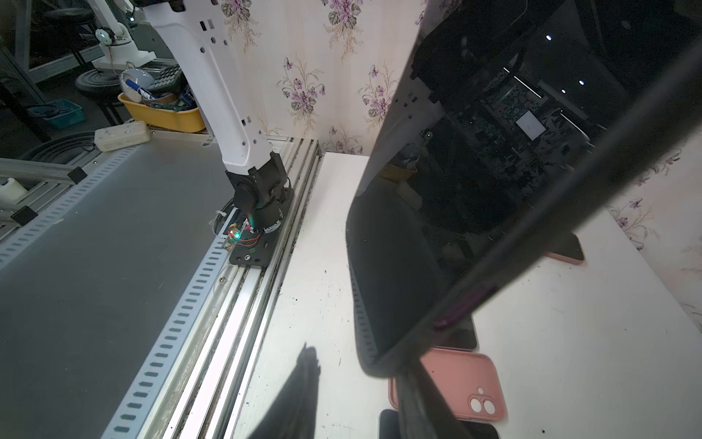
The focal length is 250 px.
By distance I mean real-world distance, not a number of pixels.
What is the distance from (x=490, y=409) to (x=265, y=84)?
0.76 m

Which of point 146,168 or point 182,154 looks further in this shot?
point 182,154

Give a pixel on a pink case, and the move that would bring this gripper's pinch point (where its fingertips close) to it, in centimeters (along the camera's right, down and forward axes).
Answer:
[467, 379], offset (15.6, 16.2, 24.9)

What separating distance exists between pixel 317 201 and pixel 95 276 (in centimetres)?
40.7

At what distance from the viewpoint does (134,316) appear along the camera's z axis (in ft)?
1.25

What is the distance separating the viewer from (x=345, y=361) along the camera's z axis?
1.166ft

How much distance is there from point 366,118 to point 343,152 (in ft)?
0.39

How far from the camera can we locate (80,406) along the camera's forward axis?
311mm

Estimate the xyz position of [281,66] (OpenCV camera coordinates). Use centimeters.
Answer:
(-18.2, -34.6, 60.6)

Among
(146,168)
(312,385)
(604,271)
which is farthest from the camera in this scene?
(146,168)

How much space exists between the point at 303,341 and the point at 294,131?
1.791ft

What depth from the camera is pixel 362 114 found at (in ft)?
2.19

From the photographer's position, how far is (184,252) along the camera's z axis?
460mm

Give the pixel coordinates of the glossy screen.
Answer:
(474, 171)

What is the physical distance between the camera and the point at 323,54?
0.58 m

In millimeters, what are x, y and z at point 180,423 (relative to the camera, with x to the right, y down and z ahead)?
(-218, 239, 305)

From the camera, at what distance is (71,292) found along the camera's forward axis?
40.1 cm

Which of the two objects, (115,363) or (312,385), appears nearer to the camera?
(312,385)

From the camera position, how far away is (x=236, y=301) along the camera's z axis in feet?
1.33
